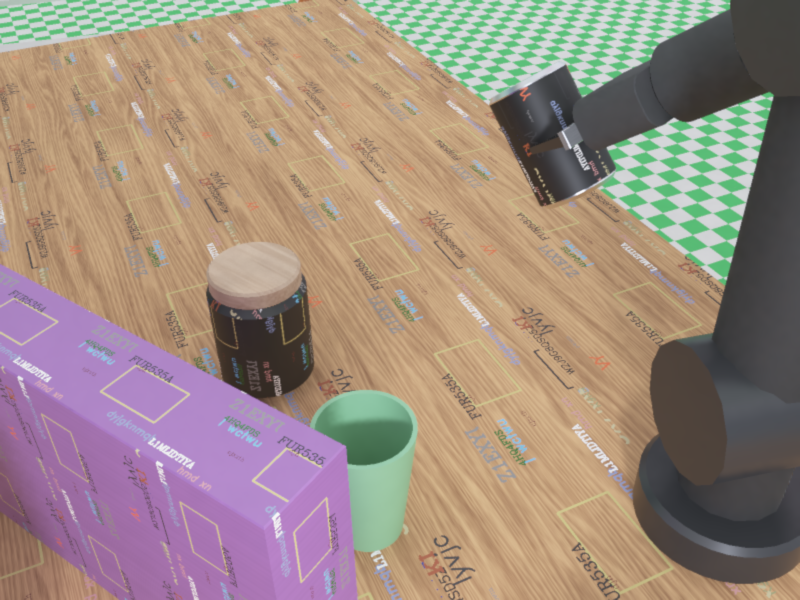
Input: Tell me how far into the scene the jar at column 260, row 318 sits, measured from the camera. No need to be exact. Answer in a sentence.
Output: The camera is 61cm from the jar at column 260, row 318.
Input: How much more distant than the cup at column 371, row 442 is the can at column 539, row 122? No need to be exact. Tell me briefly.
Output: Approximately 15cm.
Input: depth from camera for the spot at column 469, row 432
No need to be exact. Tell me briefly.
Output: About 64cm from the camera.
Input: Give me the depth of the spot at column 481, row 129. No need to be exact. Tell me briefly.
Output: 103cm.
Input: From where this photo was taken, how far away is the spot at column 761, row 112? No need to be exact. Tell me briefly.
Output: Depth: 257cm.
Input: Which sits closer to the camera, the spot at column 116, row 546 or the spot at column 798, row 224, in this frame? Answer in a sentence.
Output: The spot at column 798, row 224 is nearer.
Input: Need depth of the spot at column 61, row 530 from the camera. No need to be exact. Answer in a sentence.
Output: It's roughly 52cm from the lens.
